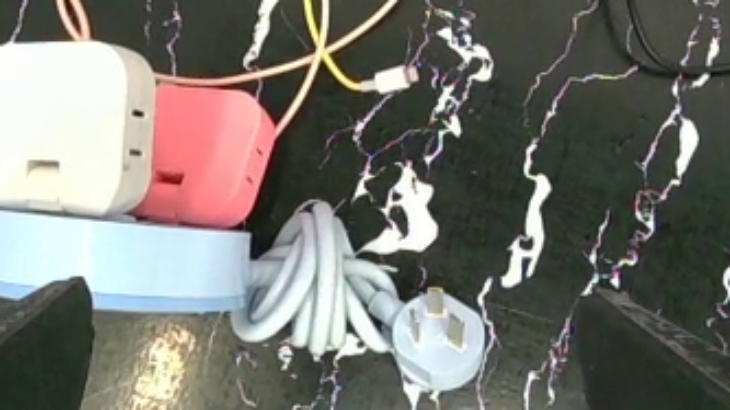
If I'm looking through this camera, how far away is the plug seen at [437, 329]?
approx. 32.8 centimeters
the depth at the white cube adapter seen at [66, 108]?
approx. 27.7 centimeters
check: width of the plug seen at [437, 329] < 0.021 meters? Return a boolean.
false
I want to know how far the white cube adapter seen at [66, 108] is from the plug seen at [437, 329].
approx. 15.7 centimeters
